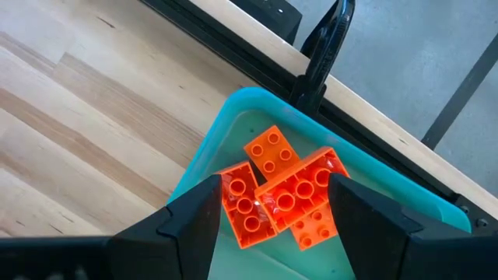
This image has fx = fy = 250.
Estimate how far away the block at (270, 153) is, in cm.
19.7
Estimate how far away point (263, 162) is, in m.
0.20
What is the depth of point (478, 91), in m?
1.11
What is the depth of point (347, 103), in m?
0.22
